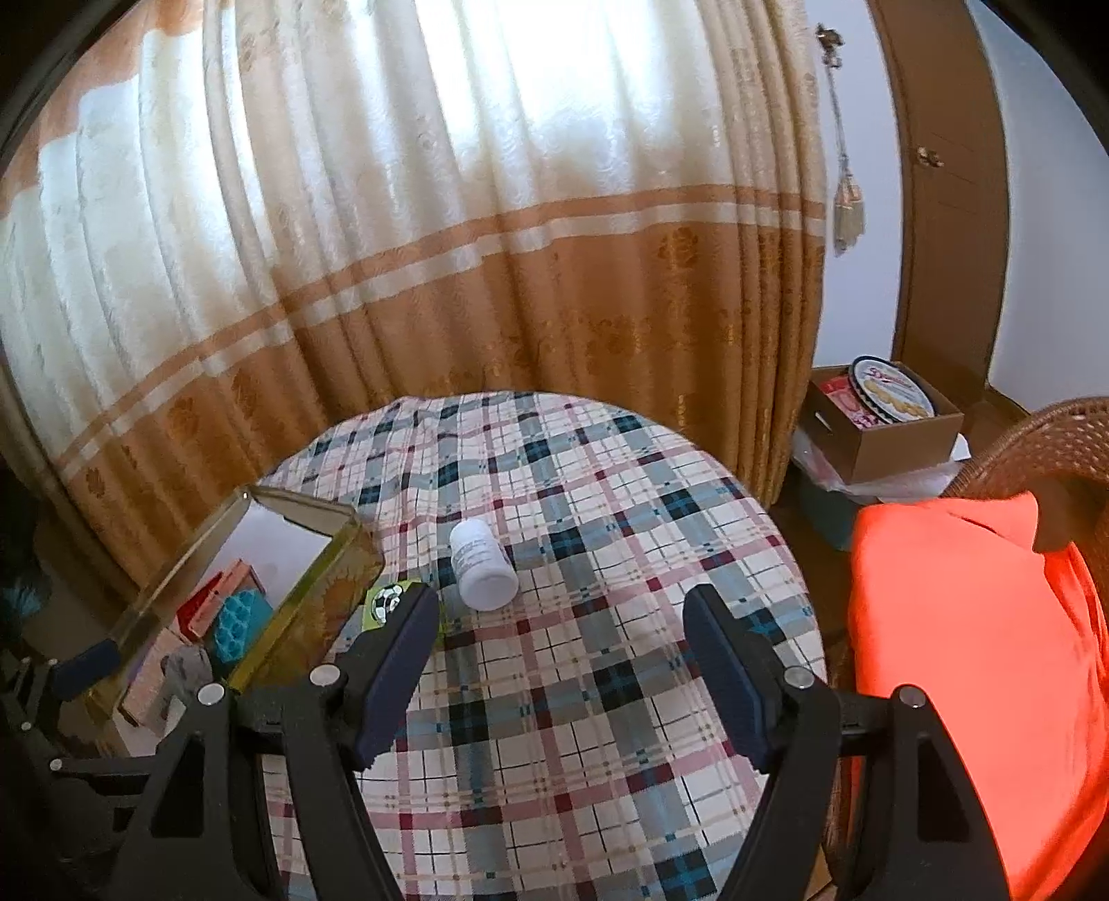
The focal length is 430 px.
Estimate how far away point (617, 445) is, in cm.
34.6
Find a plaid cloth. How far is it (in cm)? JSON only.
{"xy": [563, 758], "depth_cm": 17.3}
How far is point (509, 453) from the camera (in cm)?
37.4
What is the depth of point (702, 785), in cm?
14.4
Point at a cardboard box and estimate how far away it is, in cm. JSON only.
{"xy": [864, 455], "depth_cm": 68.9}
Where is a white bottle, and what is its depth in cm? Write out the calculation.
Location: (486, 576)
Endpoints: (456, 577), (504, 552)
Size in pixels = sqrt((504 - 456)^2 + (577 - 552)^2) = 54 px
True size ≈ 3.2 cm
Depth = focal length * true size / size in pixels = 430 * 3.2 / 54 = 25.5 cm
